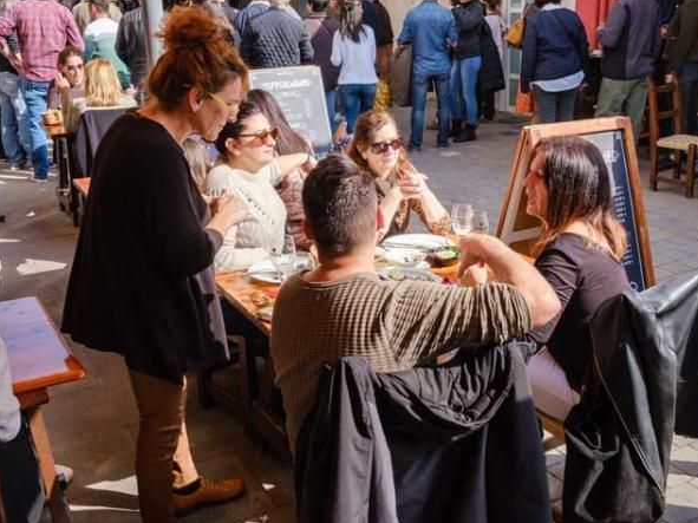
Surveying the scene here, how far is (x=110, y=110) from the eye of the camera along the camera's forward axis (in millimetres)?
5957

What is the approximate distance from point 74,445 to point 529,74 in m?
5.74

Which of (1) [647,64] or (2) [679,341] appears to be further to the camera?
(1) [647,64]

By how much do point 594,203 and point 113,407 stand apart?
263 cm

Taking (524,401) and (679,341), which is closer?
(524,401)

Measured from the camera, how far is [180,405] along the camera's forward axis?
2618 mm

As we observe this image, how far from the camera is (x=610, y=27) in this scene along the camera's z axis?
7.33m

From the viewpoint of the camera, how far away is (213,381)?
4.08 m

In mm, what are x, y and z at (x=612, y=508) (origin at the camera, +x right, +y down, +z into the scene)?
(705, 660, 2087)

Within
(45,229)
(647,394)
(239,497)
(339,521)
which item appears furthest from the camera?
(45,229)

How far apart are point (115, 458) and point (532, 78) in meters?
5.74

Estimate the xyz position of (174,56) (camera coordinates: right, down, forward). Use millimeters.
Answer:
(-514, -607, 2350)

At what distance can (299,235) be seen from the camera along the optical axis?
3.85 meters

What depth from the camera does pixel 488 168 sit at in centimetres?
823

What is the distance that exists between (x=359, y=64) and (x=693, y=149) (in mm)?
3524

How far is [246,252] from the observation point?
3404 mm

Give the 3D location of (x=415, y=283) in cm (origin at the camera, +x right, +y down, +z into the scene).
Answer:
(16, 5, 184)

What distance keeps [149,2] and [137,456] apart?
3.17m

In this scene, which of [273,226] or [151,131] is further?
[273,226]

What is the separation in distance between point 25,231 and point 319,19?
363 centimetres

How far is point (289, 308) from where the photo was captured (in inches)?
74.7

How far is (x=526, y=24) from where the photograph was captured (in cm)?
769

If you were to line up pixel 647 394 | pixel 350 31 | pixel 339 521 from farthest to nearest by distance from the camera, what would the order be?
pixel 350 31 > pixel 647 394 > pixel 339 521
